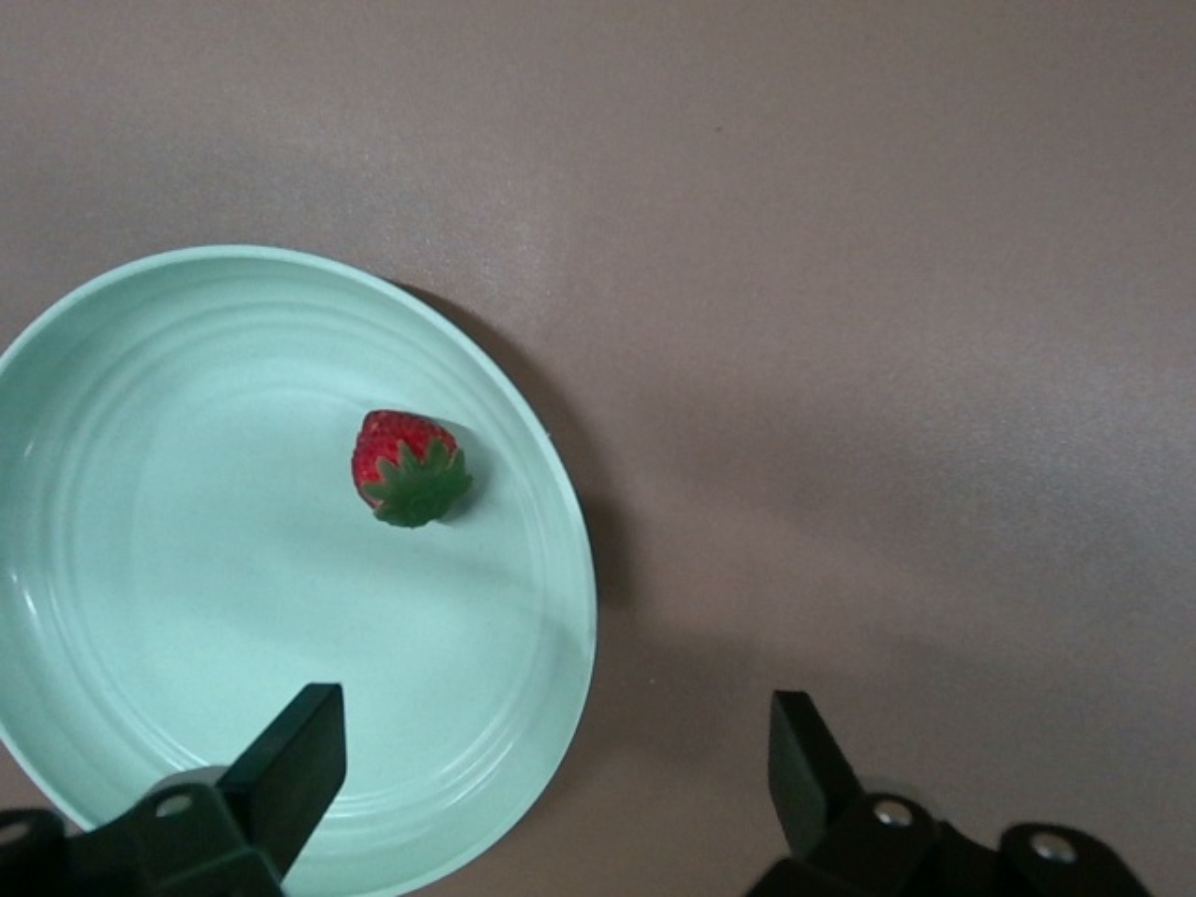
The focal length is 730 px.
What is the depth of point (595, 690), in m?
0.231
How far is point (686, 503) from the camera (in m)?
0.218
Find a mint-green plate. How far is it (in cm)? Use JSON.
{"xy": [197, 565], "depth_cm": 23.3}
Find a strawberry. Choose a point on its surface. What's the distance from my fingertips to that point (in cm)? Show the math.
Where the fingertips would meet: at (558, 730), depth ≈ 16.4 cm
Strawberry: at (408, 462), depth ≈ 19.2 cm
Forward = object depth − fingertip depth = 19.2 − 16.4 = 2.8 cm
Right of the fingertips ≈ -4.2 cm
Down from the fingertips ≈ -6.1 cm
Distance = √(forward² + right² + down²) = √(2.8² + (-4.2)² + (-6.1)²) = 7.9 cm
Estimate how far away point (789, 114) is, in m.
0.199
